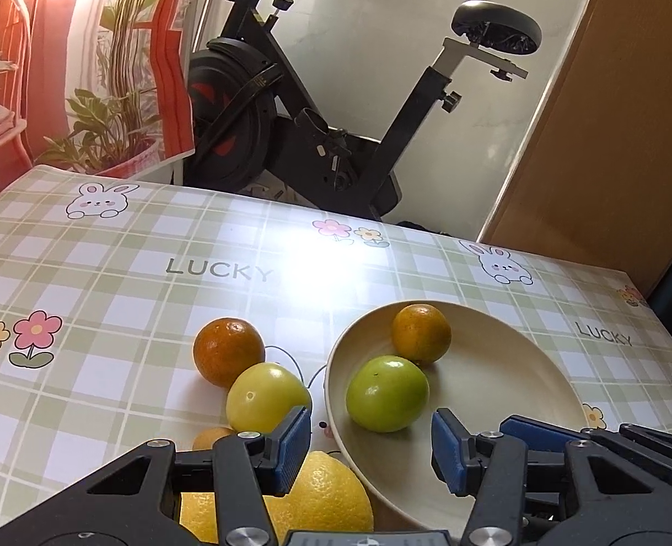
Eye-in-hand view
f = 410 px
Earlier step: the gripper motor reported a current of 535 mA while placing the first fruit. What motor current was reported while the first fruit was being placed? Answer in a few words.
535 mA

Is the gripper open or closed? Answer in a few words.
It is open.

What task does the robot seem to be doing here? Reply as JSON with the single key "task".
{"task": "moving fruit from the table onto the plate"}

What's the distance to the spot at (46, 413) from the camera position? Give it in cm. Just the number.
19.2

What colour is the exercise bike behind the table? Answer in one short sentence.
The exercise bike is mostly black.

